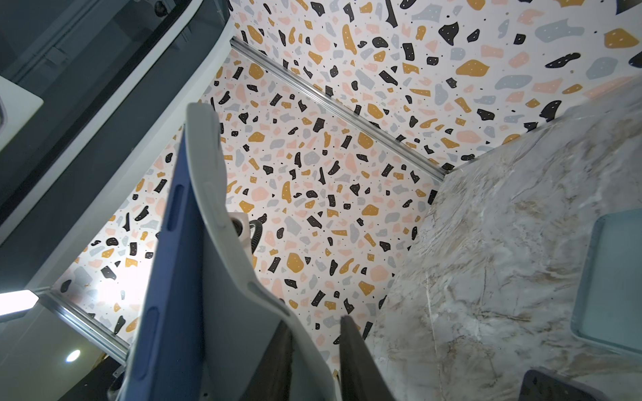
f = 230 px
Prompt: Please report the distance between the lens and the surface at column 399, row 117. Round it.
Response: Around 0.75 m

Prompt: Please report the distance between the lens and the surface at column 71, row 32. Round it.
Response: Around 1.56 m

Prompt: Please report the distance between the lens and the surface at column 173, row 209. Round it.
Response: Around 0.08 m

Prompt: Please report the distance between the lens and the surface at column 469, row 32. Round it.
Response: Around 0.45 m

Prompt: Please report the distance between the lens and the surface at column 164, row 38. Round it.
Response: Around 1.71 m

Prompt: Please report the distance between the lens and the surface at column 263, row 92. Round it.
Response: Around 0.89 m

